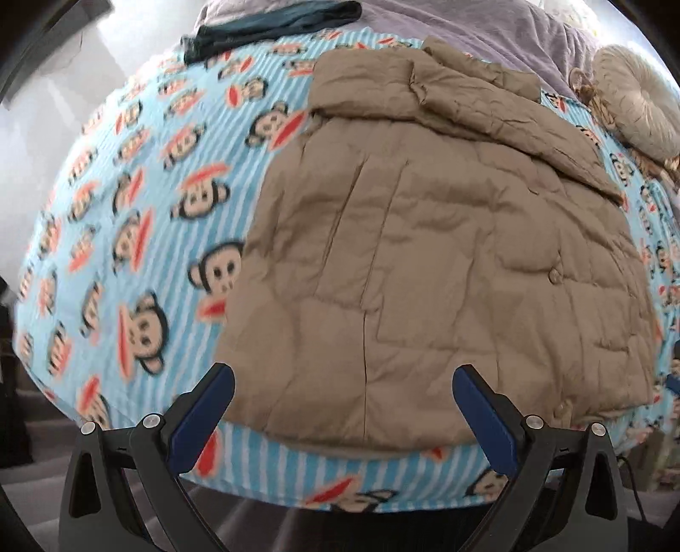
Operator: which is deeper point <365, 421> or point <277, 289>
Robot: Point <277, 289>
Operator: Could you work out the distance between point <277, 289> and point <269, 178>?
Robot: Roughly 0.101 metres
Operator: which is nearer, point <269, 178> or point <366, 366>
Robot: Point <366, 366>
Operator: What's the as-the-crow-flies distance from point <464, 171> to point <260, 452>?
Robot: Roughly 0.307 metres
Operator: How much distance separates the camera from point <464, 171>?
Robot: Roughly 0.215 metres
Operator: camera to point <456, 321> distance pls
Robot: Roughly 0.181 metres
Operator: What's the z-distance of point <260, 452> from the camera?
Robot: Roughly 0.172 metres
